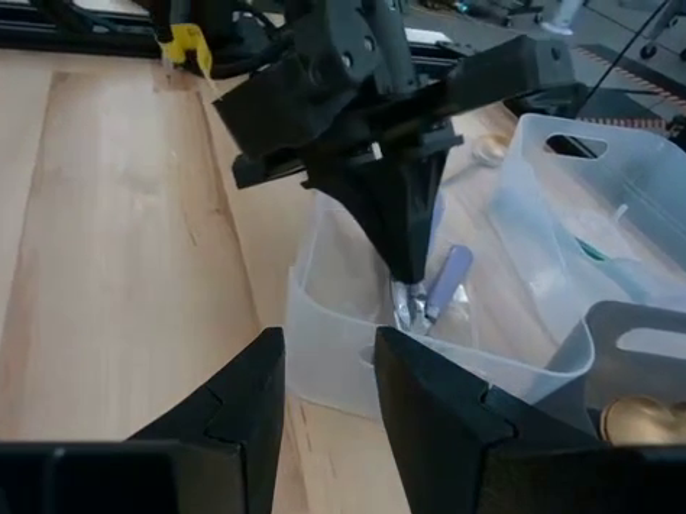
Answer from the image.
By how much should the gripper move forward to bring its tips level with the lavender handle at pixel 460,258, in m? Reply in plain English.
The approach depth from the fingertips to the lavender handle at pixel 460,258 is about 0.232 meters.
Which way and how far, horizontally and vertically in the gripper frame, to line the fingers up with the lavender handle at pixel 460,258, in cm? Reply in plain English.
Aligning the claw with the lavender handle at pixel 460,258 in the end effector's frame takes 11.5 centimeters right and 6.4 centimeters down.
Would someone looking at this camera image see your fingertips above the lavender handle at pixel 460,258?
No.
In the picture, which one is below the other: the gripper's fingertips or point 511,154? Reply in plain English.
In the picture, the gripper's fingertips are below point 511,154.
